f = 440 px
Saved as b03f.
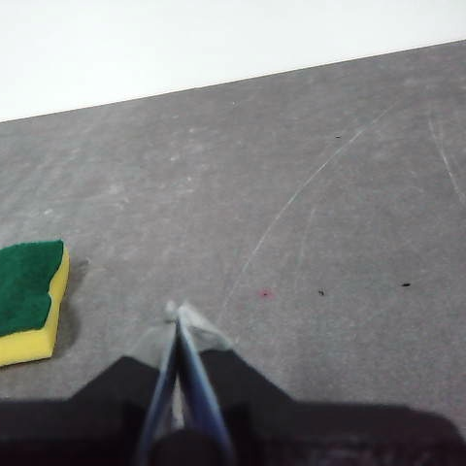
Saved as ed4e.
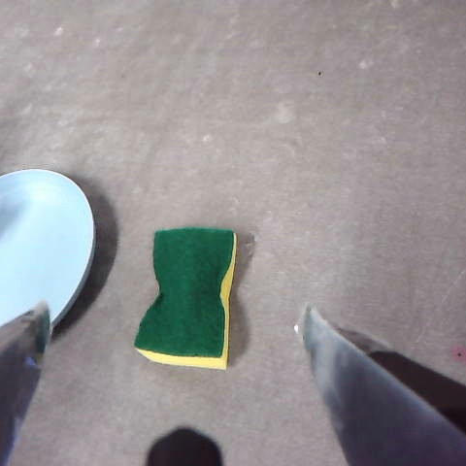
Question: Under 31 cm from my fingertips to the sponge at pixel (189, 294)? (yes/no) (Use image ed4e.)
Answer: yes

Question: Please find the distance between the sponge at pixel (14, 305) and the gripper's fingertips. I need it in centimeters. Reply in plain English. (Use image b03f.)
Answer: Around 20.2 cm to the sponge at pixel (14, 305).

